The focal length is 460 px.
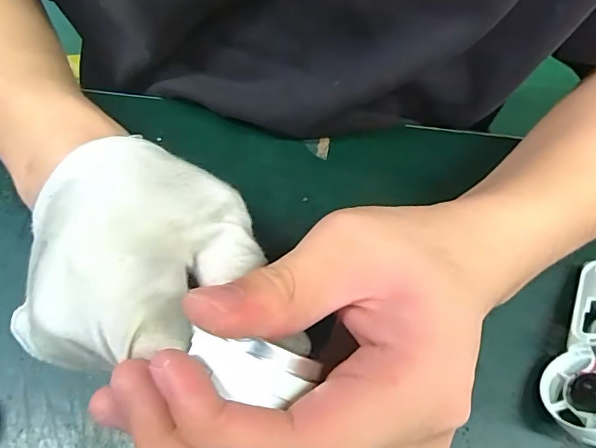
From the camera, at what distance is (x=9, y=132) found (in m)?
0.205

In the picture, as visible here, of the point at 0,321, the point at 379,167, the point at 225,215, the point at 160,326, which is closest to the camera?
the point at 160,326

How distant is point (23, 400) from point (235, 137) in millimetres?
178

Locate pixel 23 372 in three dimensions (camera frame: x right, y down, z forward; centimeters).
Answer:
(-13.1, 7.0, 21.8)

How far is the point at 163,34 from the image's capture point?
0.249m

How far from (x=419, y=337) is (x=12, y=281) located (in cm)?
21.5

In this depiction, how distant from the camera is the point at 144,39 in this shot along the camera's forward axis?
0.258 metres

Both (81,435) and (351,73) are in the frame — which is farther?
(351,73)

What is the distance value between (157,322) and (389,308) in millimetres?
67

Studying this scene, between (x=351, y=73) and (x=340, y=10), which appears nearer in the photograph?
(x=340, y=10)

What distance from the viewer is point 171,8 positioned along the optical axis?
9.15 inches

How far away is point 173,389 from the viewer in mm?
114

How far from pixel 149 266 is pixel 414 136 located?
0.696 feet

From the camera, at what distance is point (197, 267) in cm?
15.6

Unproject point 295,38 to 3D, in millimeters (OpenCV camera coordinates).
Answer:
(-2, -102, 247)

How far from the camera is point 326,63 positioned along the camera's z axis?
252 millimetres

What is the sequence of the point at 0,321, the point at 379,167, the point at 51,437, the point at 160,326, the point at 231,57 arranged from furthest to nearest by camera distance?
the point at 379,167 > the point at 231,57 > the point at 0,321 > the point at 51,437 > the point at 160,326

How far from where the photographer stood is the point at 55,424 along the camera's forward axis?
20.8cm

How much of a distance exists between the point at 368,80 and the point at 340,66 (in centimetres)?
1.7

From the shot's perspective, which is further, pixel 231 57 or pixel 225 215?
pixel 231 57

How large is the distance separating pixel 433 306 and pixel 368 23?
0.155 metres

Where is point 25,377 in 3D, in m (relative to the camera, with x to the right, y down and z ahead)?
(-0.129, 0.072, 0.216)

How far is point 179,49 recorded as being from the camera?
10.20 inches
